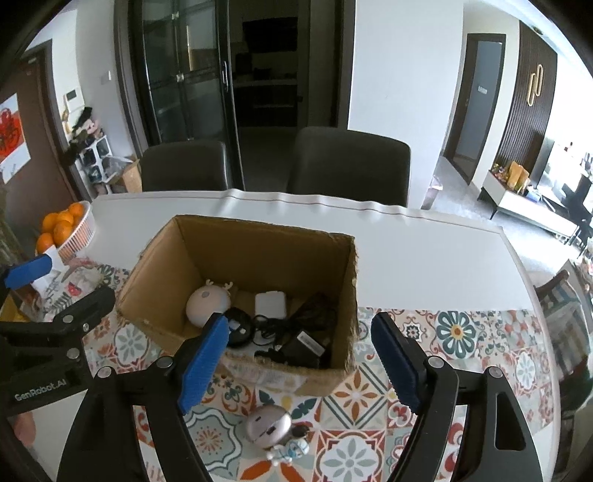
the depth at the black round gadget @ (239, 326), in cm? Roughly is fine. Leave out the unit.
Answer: 28
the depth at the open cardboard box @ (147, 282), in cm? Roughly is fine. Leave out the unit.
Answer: 23
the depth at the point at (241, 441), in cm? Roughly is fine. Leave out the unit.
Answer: 20
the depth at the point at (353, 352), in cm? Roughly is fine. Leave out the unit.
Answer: 15
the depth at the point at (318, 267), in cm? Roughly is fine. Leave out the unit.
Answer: 29
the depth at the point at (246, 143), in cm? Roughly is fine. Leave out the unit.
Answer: 270
